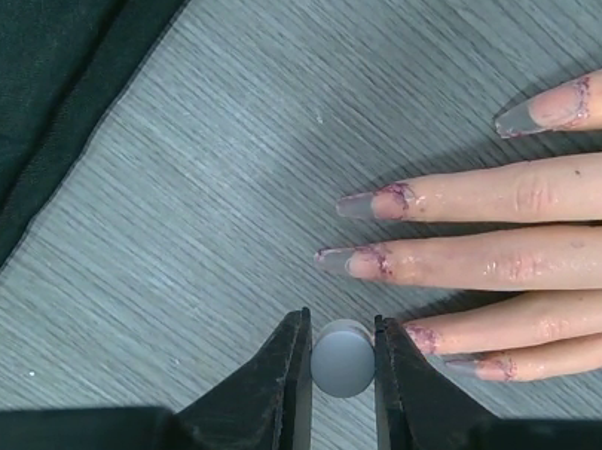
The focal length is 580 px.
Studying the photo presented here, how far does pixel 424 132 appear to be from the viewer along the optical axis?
0.175 meters

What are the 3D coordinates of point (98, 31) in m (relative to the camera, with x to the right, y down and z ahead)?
(-0.054, -0.052, 0.165)

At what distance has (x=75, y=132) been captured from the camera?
0.176m

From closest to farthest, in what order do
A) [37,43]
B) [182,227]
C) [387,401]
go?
1. [387,401]
2. [37,43]
3. [182,227]

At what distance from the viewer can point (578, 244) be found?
5.96 inches

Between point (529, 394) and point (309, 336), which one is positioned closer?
point (309, 336)

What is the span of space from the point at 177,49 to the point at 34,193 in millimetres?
60

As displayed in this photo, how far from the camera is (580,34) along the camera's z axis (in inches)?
6.55

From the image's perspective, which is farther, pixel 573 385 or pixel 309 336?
pixel 573 385

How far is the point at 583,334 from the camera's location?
16.4 cm

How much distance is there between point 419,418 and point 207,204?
0.118 metres

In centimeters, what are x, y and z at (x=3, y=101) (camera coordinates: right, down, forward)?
(-8.1, -3.3, 16.9)

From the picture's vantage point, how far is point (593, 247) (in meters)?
0.150

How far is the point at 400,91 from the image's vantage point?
0.173m

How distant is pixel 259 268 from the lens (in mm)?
187

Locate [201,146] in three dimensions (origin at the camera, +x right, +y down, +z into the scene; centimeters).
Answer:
(-2.9, -2.3, 17.9)

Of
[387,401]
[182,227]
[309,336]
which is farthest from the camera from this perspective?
[182,227]

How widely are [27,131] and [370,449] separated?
0.148 metres

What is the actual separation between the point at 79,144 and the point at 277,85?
61 millimetres

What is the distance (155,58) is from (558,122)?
0.116 meters

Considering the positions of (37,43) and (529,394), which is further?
(529,394)

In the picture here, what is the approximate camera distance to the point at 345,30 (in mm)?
170

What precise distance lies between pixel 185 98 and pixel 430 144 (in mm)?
74
